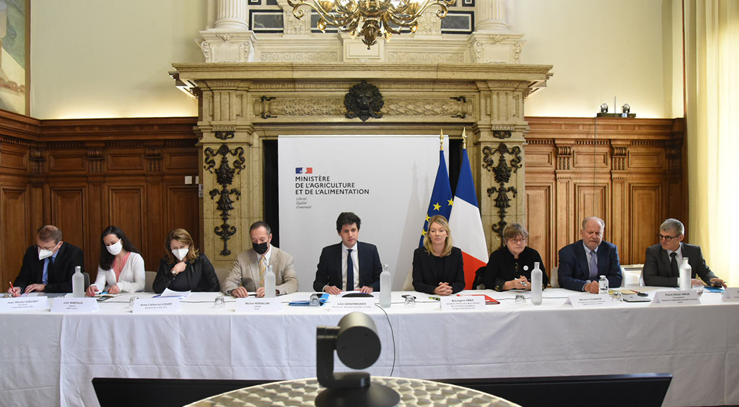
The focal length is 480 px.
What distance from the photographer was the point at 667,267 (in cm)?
369

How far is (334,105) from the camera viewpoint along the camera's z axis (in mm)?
5340

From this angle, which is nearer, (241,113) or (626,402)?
(626,402)

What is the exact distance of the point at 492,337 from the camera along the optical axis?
112 inches

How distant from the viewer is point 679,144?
6215 millimetres

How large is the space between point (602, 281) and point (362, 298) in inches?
66.3

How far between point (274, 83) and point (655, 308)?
4.16 metres

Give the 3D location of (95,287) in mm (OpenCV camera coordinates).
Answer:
(-2017, 618, 3494)

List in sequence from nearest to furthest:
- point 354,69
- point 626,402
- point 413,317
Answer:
1. point 626,402
2. point 413,317
3. point 354,69

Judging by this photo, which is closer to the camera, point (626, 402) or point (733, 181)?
point (626, 402)

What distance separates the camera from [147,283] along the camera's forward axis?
12.9 ft

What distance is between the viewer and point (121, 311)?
2.92 m

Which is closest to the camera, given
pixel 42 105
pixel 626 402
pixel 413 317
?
pixel 626 402

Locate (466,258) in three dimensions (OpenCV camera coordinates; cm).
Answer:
(98, 55, 481)

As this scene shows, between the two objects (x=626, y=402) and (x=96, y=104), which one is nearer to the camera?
(x=626, y=402)

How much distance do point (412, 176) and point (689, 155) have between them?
3.65m

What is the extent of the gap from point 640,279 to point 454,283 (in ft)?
5.51

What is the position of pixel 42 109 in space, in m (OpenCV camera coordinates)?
(-4.22, -1.21, 6.13)

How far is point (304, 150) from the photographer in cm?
521

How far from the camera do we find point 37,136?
19.4 feet

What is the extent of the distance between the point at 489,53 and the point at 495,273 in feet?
10.4

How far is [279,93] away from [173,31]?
194 centimetres

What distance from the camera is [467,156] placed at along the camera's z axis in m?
5.20
